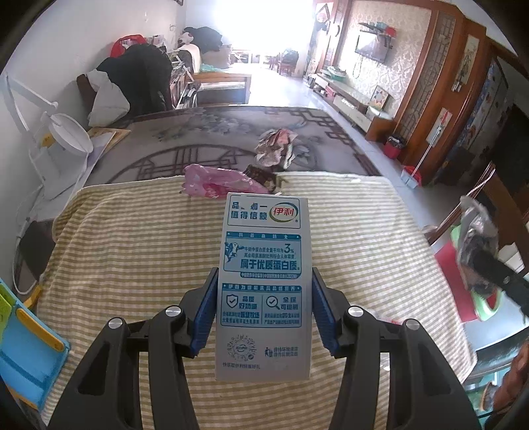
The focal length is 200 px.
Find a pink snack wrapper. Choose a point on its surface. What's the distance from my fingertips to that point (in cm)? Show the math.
Where the fingertips would meet: pixel (264, 276), depth ≈ 13.1 cm
Pink snack wrapper: pixel (212, 182), depth ≈ 30.1 cm
Ahead = object depth - fingertip depth = 30.1 - 13.1 = 17.0 cm
Right of the fingertips ≈ -8.1 cm
Down from the fingertips ≈ -9.7 cm
Total distance = √(ahead² + right² + down²) = √(17.0² + (-8.1)² + (-9.7)²) = 21.2 cm
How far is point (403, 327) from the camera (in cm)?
6.2
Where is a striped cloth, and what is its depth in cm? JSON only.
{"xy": [135, 245], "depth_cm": 24.9}
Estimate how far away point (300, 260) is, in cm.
10.9
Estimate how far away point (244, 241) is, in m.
0.110
